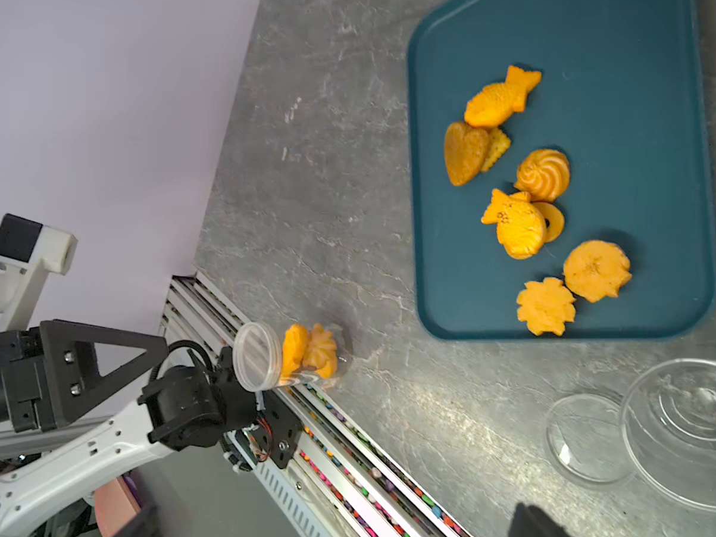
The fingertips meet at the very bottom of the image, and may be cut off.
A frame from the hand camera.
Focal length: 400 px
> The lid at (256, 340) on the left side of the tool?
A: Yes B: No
A
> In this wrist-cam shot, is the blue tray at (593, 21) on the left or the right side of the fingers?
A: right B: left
A
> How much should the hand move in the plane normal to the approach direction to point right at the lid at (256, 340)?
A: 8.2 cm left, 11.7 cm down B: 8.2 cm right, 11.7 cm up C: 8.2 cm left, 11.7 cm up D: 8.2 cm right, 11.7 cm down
A
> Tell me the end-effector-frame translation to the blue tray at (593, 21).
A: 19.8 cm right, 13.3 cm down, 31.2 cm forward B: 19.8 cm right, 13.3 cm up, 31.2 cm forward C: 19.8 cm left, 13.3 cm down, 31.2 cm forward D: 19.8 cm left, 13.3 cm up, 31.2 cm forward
B
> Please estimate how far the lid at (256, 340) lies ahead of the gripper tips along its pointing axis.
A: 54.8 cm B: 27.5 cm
B
